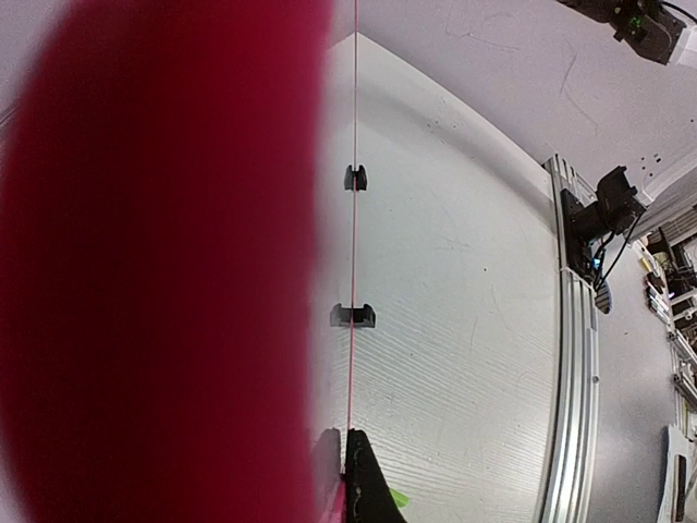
| the point at (511, 442) camera depth | 35 cm |
| distance from camera to the point at (383, 307) | 36 cm |
| depth of the point at (522, 153) | 65 cm |
| sensor-to-point at (541, 375) distance | 41 cm |
| farther one between the point at (595, 147) and the point at (500, 429) | the point at (595, 147) |
